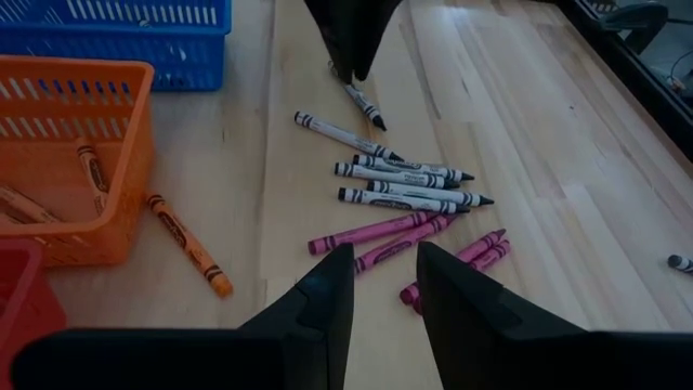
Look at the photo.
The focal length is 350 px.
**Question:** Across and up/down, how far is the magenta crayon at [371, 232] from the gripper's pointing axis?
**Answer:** 0.3 centimeters to the right; 4.3 centimeters down

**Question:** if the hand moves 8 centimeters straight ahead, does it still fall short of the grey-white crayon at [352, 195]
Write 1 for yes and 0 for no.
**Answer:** 1

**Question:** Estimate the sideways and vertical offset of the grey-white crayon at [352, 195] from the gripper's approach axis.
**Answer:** 0.9 centimeters to the left; 2.7 centimeters down

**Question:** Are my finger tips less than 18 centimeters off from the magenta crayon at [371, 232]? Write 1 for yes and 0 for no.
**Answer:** 1

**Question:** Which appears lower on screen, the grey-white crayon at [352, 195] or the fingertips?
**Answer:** the fingertips

